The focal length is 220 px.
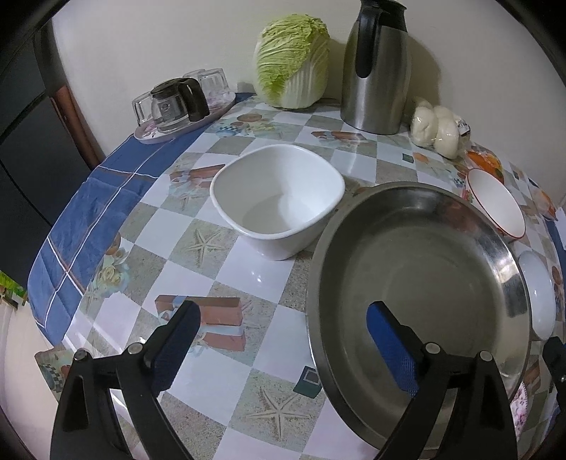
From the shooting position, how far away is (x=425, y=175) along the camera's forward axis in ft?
0.89

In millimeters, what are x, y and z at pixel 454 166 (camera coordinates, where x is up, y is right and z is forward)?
(139, 313, 286)

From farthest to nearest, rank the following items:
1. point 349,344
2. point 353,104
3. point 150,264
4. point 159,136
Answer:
point 159,136, point 353,104, point 150,264, point 349,344

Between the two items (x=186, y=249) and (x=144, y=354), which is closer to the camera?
(x=144, y=354)

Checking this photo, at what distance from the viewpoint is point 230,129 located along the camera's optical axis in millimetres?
360

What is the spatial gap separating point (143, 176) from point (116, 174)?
0.10 meters

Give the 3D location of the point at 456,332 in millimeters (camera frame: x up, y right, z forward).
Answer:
(-78, 152, 132)

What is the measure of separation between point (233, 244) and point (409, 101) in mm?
471

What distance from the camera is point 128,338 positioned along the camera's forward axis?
171 mm

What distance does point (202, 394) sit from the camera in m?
0.15

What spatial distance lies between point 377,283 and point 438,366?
0.367ft

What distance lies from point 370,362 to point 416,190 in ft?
0.52

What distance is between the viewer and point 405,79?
251mm

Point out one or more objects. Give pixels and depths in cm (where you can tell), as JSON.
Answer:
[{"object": "pale dish", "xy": [538, 297]}, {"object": "square white bowl", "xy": [279, 202], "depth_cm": 25.1}, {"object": "steel basin", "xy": [417, 269], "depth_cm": 16.8}, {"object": "bare desk", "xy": [248, 276], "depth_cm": 20.5}, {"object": "red-rimmed bowl", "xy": [495, 202]}]

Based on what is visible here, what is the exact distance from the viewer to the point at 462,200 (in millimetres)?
166

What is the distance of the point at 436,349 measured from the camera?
0.205ft

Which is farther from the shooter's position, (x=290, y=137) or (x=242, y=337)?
(x=290, y=137)

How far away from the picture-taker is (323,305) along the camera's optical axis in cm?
12.9
